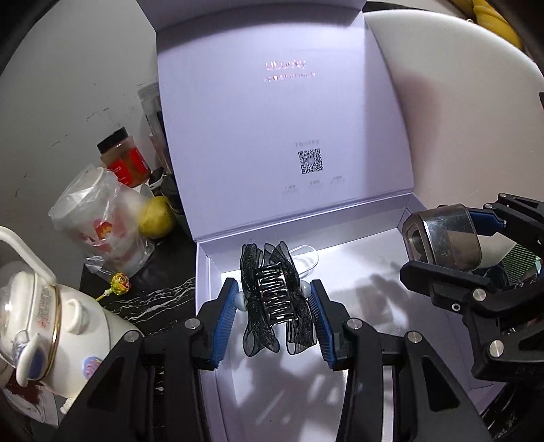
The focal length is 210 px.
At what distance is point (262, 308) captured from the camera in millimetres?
100

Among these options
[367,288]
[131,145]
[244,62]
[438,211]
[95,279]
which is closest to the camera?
[438,211]

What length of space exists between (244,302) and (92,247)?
203 mm

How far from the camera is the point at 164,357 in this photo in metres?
0.06

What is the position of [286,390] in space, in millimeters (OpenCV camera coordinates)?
(12, 130, 132)

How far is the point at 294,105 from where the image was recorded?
147mm

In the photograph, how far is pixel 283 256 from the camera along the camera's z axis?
0.11m

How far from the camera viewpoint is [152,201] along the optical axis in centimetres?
23.6

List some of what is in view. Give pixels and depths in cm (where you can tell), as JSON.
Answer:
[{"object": "white kettle-like jug", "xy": [51, 323]}, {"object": "red-labelled jar", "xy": [122, 156], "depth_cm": 26.1}, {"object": "yellow fruit", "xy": [156, 218], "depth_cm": 23.2}, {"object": "white gift box", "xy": [391, 316], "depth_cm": 15.7}, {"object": "lollipop", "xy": [121, 284], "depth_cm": 19.9}, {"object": "bagged cup", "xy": [99, 221], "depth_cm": 16.8}]

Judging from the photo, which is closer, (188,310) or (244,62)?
(244,62)

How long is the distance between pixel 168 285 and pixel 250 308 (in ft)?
0.52

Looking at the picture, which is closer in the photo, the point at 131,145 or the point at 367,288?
the point at 367,288

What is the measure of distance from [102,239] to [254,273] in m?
0.20

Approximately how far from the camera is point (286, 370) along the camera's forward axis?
0.14 m

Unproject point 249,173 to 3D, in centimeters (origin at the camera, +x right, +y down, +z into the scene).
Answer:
(-1.7, -4.5, 16.0)

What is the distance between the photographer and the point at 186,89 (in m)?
0.14

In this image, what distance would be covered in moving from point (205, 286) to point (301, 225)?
97 mm

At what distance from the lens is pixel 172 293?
20.8cm
